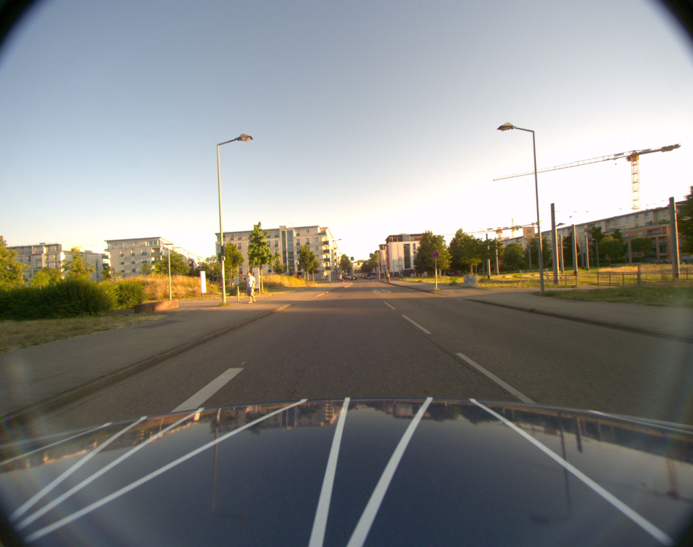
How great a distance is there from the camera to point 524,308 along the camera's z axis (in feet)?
32.4

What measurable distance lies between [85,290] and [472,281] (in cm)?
2335

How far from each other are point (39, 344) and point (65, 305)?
571cm

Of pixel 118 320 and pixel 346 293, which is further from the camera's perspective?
pixel 346 293

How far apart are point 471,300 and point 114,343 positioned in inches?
587

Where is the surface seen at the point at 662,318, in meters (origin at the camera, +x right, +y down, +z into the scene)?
(8.94, 1.20, 6.93)

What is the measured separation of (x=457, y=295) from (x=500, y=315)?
7.80 metres

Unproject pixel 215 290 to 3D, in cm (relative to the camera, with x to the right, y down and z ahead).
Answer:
(-1269, 135, 2336)

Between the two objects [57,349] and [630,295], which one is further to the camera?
[630,295]

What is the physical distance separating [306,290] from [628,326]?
21414 millimetres

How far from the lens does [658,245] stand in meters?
71.9

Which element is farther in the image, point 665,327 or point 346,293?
point 346,293

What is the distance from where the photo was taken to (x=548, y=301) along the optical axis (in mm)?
11186

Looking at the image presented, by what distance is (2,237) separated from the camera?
73.7 feet

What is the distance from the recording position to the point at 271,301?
15.8 metres

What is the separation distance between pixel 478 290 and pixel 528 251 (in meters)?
52.0

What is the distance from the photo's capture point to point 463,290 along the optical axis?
19.0 meters

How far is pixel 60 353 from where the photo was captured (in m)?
5.38

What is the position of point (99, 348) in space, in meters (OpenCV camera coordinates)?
(-5.74, 1.68, 5.63)

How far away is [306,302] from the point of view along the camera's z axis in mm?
15338

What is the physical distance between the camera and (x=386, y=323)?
27.4 ft

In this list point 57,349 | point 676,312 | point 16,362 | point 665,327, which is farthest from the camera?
point 676,312

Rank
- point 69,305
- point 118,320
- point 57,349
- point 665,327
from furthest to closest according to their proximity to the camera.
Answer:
point 69,305
point 118,320
point 665,327
point 57,349
